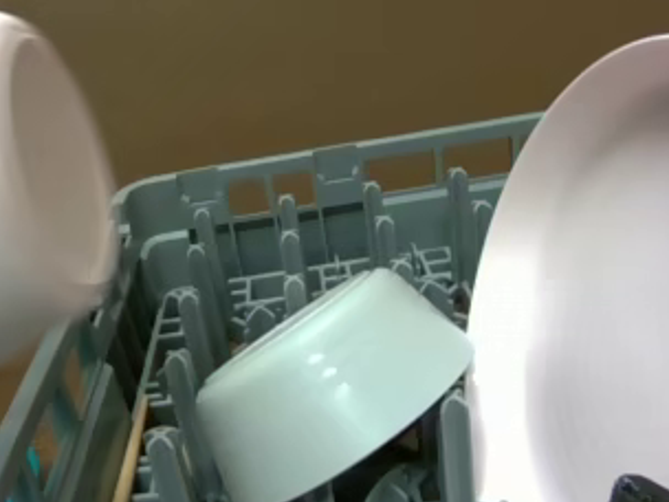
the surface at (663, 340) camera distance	23.4 cm.
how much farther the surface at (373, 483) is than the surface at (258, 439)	6.9 cm.
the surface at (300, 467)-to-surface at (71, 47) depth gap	30.1 cm.
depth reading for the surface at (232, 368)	26.0 cm.
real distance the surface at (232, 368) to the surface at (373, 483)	9.6 cm.
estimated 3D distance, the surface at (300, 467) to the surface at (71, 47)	42.5 cm.
